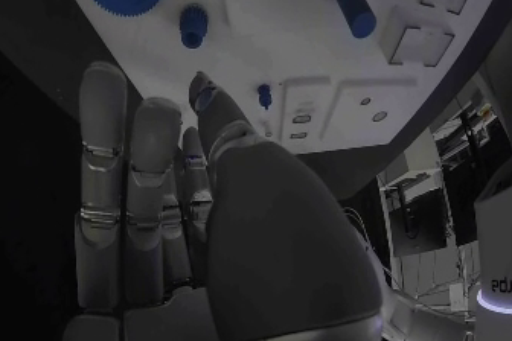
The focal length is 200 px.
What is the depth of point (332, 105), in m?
0.232
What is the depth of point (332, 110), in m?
0.236
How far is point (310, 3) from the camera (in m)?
0.122
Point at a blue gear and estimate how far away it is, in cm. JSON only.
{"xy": [194, 20], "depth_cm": 13.3}
